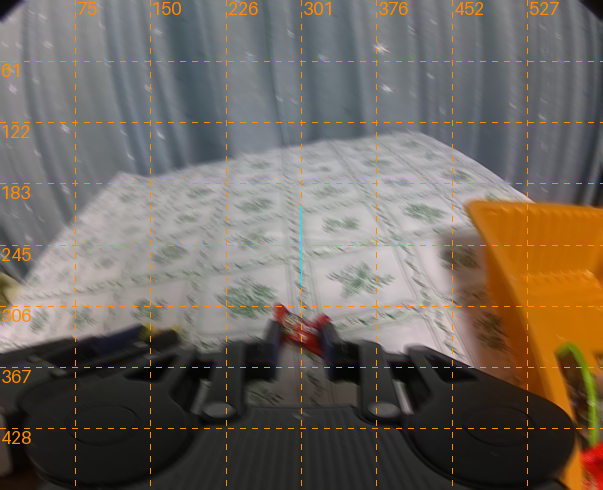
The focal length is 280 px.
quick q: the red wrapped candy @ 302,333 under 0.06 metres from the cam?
No
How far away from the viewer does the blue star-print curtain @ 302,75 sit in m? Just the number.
0.535
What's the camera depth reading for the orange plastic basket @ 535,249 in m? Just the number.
0.190
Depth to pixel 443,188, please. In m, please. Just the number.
0.344
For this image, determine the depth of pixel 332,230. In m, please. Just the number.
0.299
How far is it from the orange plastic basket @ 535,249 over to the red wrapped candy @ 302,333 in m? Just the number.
0.224
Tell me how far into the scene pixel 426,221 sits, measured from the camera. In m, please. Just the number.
0.288
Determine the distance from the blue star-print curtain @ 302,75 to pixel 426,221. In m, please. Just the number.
0.467
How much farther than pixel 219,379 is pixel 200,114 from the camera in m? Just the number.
0.533
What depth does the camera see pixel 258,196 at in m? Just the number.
0.395
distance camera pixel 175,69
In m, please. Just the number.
0.505
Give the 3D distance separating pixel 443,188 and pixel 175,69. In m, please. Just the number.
0.628
